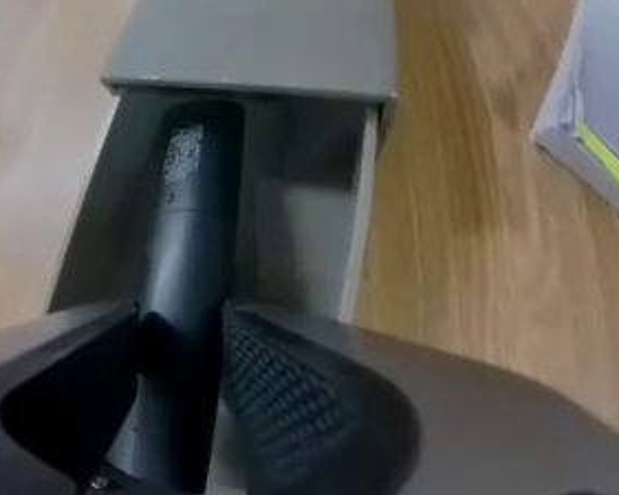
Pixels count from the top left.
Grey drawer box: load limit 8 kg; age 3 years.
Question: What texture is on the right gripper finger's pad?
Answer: It has a raised, grid-like pattern of small bumps.

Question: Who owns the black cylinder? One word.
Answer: Unknown

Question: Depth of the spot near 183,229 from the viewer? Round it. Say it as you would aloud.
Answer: eleven centimetres

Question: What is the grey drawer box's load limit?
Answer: 8 kg

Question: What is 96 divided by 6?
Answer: 96 divided by 6 is 16.

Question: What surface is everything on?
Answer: A light wood-grain surface

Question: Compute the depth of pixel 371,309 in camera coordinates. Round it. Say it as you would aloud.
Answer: sixteen centimetres

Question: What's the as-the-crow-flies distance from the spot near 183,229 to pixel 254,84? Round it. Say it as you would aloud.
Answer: six centimetres

